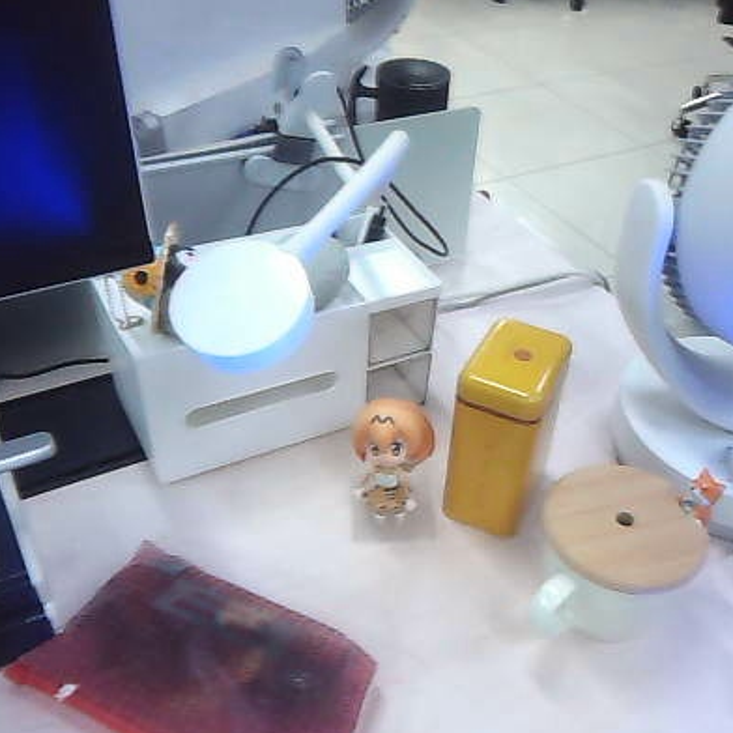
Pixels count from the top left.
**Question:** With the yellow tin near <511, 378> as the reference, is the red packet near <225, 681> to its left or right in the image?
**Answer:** Left.

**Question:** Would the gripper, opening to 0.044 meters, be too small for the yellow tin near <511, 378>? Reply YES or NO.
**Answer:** YES.

